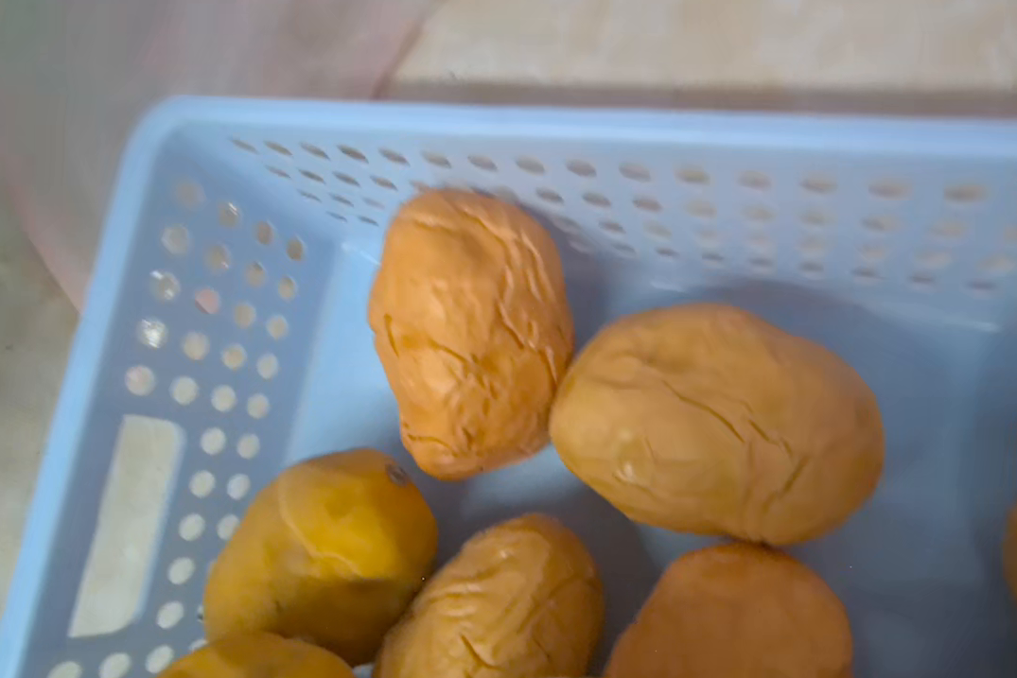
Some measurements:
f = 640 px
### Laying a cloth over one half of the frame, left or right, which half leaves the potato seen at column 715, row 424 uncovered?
Left

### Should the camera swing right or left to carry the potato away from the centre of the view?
Left

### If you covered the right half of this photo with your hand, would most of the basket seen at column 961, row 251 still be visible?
No

